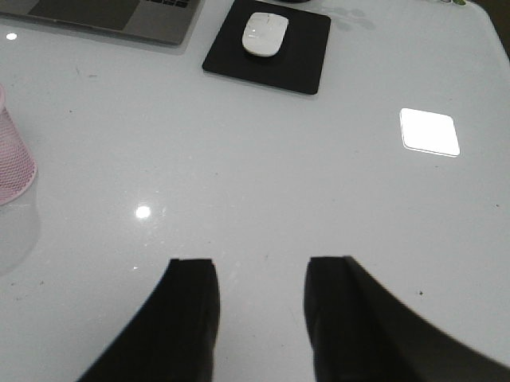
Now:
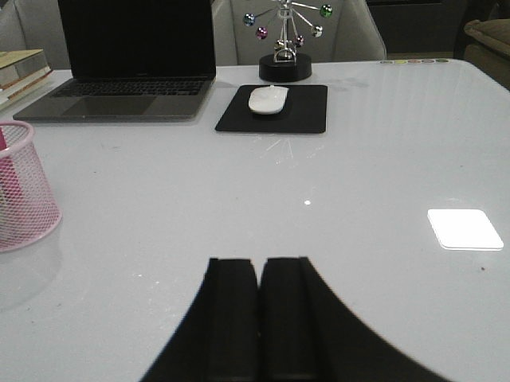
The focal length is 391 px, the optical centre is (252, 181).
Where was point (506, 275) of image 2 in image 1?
[440, 301]
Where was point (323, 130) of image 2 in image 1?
[316, 91]
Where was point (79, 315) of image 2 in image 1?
[61, 295]
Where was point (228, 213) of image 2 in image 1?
[207, 191]
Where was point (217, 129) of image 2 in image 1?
[204, 67]
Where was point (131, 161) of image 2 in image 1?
[109, 100]
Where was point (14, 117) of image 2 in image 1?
out of view
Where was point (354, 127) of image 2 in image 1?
[347, 91]
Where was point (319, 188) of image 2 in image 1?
[299, 171]
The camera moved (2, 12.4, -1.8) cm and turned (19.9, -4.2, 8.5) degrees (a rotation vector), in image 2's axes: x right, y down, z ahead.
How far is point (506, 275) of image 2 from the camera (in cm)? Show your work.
In image 1: (440, 301)
Lens distortion: small
Without the rotation = (440, 301) rotated by (-19.9, 4.2, -8.5) degrees = (547, 443)
Disparity in y = 443 - 275 = 168 px
Pixels from centre = 443 - 181 = 262 px
Depth = (focal length · move down - pixels from centre · move ahead) / disparity = (391 · 12.4 - 262 · (-1.8)) / 168 = (4848.4 - (-471.6)) / 168 = 5320 / 168 = 31.7 cm
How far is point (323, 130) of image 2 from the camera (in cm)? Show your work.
In image 1: (316, 91)
Lens distortion: small
Without the rotation = (316, 91) rotated by (-19.9, 4.2, -8.5) degrees = (340, 217)
Disparity in y = 217 - 130 = 87 px
Pixels from centre = 217 - 181 = 36 px
Depth = (focal length · move down - pixels from centre · move ahead) / disparity = (391 · 12.4 - 36 · (-1.8)) / 87 = (4848.4 - (-64.8)) / 87 = 4913.2 / 87 = 56.5 cm
